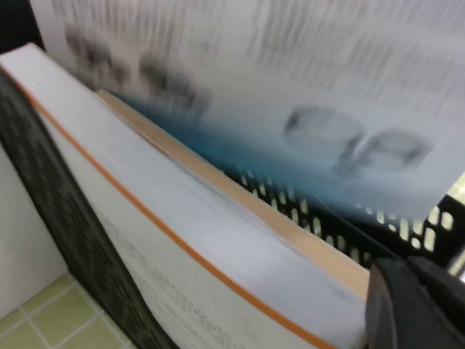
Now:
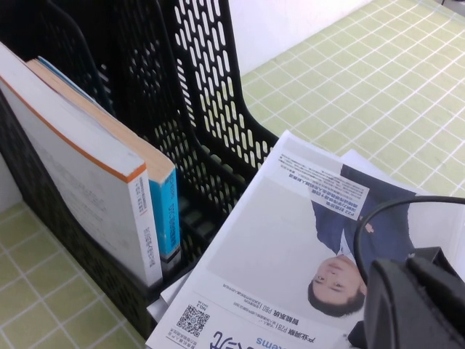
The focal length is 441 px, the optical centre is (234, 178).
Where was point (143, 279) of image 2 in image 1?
out of view
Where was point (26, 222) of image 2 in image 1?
[75, 304]
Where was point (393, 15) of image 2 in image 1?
out of view
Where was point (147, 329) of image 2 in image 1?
out of view
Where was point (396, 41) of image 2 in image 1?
out of view
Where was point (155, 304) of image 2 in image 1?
out of view
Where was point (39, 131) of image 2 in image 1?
[127, 217]
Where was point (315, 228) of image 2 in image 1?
out of view
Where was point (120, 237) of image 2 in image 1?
out of view
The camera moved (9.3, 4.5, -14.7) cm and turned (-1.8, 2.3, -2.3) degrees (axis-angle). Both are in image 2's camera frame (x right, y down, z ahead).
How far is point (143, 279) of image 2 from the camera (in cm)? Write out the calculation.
Match in image 1: out of view, so can't triangulate
Depth ~ 40.4 cm
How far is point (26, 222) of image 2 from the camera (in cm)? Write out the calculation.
Match in image 1: (75, 304)
Lens distortion: small
Corrected for the turn = (75, 304) rotated by (1.8, -2.3, 2.3) degrees = (51, 284)
Disparity in y = 284 - 222 = 62 px
Pixels from centre = 284 - 178 = 106 px
Depth = (focal length * move down - pixels from centre * move ahead) / disparity = (441 * 4.5 - 106 * (-14.7)) / 62 = (1984.5 - (-1558.2)) / 62 = 3542.7 / 62 = 57.1 cm
